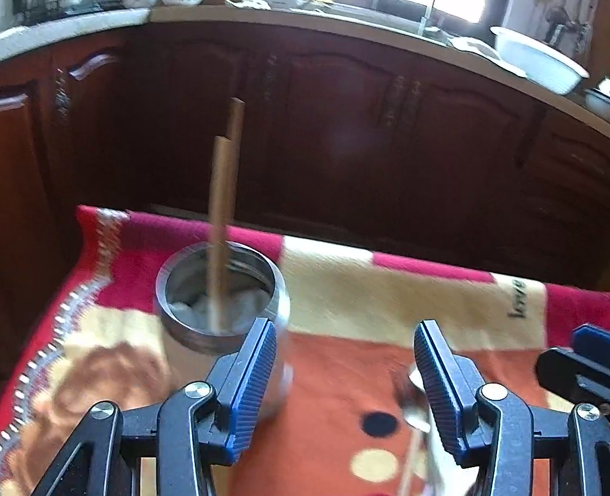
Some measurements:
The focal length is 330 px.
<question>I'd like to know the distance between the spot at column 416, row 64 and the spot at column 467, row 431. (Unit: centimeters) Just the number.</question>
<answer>92.3</answer>
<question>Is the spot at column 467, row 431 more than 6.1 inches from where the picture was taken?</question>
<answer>no</answer>
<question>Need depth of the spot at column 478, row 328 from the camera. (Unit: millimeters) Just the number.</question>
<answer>341</answer>
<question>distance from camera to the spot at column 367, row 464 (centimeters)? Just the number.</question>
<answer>23.7</answer>
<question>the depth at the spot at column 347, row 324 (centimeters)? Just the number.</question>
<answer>33.7</answer>
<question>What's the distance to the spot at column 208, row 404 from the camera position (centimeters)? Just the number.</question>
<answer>7.7</answer>
